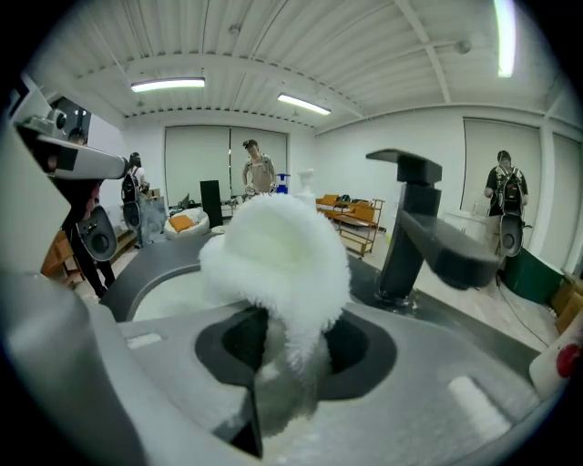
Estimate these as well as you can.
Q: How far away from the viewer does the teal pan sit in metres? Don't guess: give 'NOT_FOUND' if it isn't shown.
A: NOT_FOUND
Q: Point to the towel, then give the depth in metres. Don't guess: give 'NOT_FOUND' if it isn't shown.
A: [285, 263], 0.07 metres
